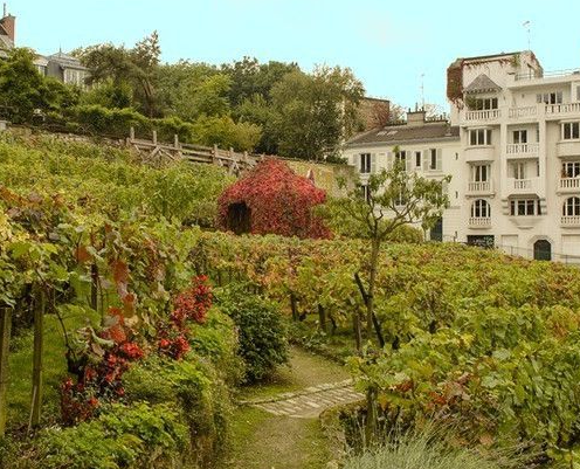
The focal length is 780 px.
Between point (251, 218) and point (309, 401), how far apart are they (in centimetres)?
2065

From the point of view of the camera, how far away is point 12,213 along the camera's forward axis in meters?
7.94

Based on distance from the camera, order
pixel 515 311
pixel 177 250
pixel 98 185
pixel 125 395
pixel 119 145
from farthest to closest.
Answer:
pixel 119 145, pixel 98 185, pixel 515 311, pixel 177 250, pixel 125 395

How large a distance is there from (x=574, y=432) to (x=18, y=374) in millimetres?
6690

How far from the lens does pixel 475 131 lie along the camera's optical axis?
5201 centimetres

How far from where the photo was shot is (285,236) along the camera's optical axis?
2929 centimetres

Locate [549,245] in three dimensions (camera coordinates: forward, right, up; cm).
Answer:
(4941, 1622, -68)

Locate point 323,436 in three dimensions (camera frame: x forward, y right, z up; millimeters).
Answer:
(8747, 376, -2283)

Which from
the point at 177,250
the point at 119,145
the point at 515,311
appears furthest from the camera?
the point at 119,145

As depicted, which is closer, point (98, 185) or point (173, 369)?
point (173, 369)

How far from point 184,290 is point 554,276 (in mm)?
14851

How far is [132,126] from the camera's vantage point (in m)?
41.2

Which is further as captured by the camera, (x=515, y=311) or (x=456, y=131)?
(x=456, y=131)

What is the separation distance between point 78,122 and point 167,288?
3327 cm

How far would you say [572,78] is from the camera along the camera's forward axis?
49238mm

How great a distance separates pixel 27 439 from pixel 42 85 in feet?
121

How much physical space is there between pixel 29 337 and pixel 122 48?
4918 centimetres

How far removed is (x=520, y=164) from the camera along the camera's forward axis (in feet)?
166

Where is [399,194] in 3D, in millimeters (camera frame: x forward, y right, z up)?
(13123, 1816, 656)

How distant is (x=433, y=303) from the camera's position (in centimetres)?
1503

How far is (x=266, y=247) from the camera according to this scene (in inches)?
797

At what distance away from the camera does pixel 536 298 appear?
18831 mm

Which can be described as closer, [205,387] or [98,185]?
[205,387]
